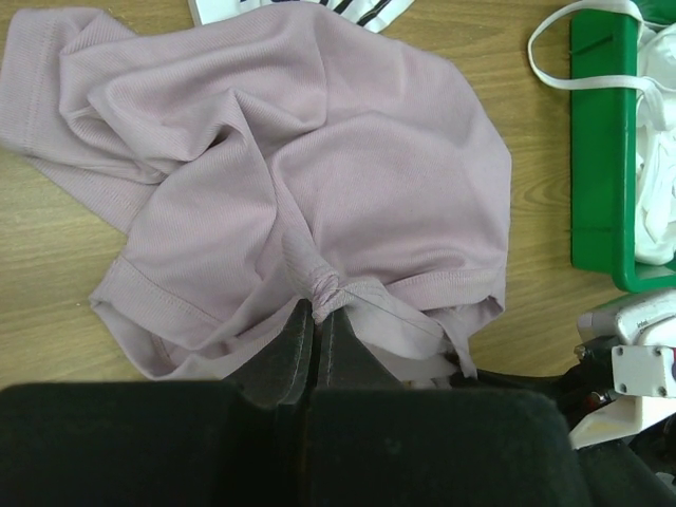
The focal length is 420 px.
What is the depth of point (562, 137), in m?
0.36
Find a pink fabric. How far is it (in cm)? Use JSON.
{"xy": [230, 137], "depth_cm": 23.5}
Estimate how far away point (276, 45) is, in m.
0.24
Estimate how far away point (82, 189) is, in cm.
24.1
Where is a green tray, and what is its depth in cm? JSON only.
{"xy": [602, 36], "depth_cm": 31.8}
